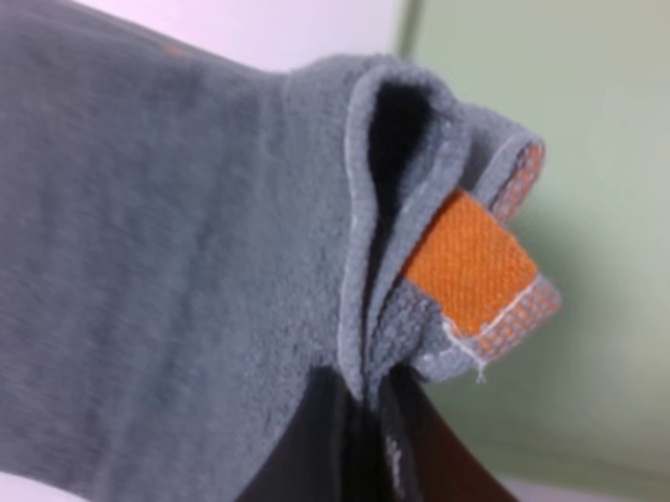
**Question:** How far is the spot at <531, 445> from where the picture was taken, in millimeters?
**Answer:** 272

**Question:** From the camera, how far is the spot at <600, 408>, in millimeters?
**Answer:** 272

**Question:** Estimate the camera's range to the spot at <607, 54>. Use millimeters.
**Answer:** 260

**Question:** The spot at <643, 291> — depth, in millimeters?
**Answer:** 269

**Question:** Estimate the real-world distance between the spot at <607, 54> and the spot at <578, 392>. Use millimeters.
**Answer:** 140

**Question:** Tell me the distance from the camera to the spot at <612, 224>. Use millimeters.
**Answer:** 266

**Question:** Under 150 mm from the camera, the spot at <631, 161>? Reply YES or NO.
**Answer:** NO

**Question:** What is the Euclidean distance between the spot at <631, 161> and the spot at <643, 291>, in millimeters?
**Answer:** 54

